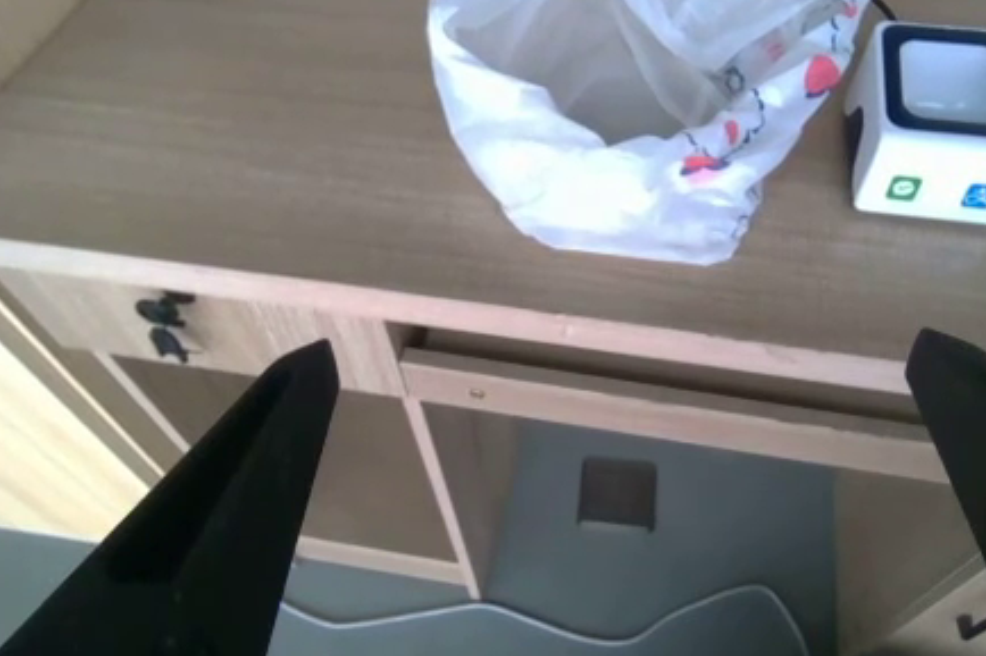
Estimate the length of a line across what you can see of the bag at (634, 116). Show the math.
Actual size ~ 22.2 cm
Edges: (448, 116), (809, 116)
Size in pixels = 809 - 448 = 361 px
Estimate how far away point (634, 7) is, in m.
0.56
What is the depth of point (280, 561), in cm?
10.9
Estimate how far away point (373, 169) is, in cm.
50.0
